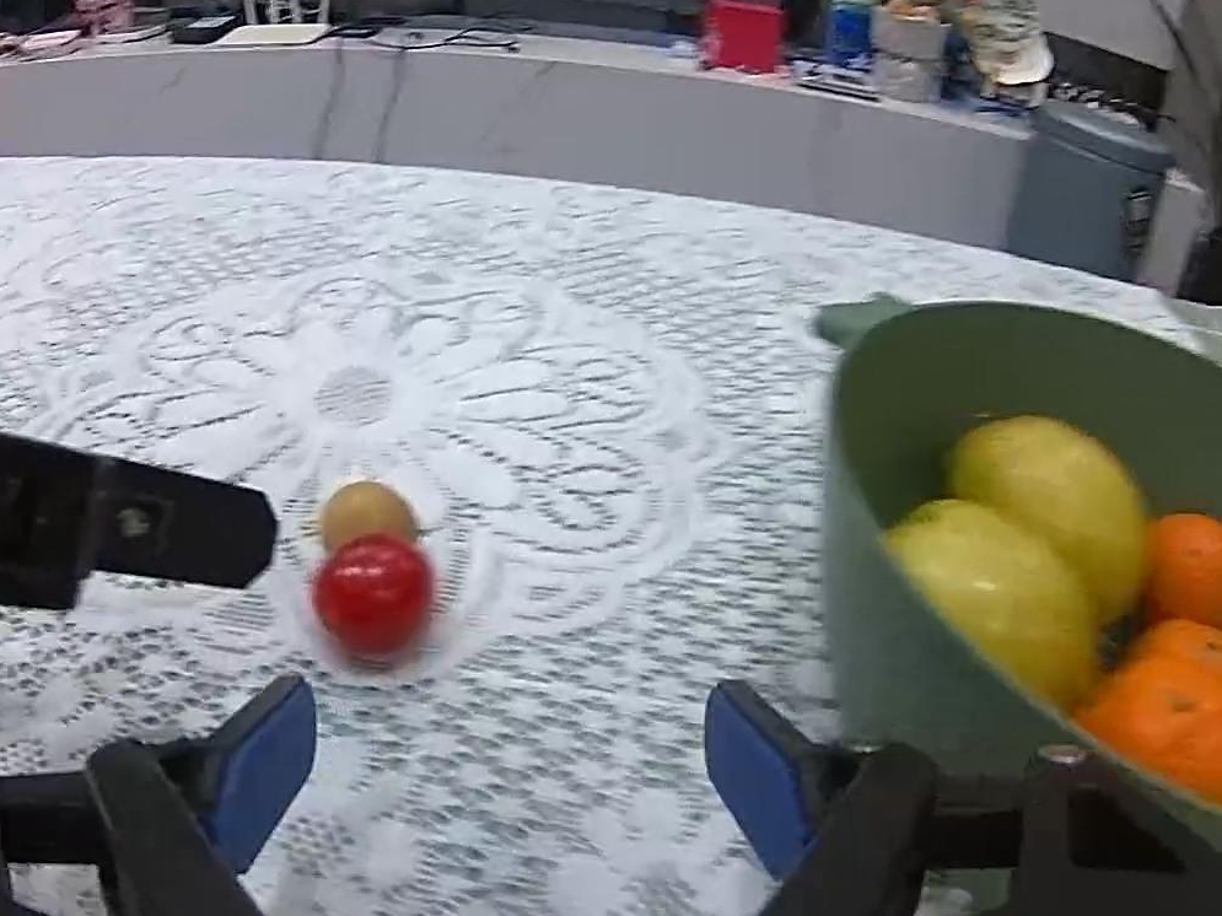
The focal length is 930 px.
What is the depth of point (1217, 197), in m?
1.406
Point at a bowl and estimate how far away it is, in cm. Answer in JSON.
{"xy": [897, 437], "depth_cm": 23.7}
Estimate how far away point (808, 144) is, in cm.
145.6
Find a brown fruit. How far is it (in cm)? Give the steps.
Pixel: (369, 511)
Edges: (318, 521), (410, 508)
Span in pixels = sqrt((410 - 318)**2 + (521 - 508)**2) = 93 px
Physical span ~ 2.6 cm
Depth = focal length * physical span / span in pixels = 930 * 2.6 / 93 = 26.0 cm
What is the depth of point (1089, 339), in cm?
24.3
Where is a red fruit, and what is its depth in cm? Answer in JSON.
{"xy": [371, 597], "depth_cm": 22.5}
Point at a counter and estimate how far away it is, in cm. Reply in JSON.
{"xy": [404, 95], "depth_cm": 152.8}
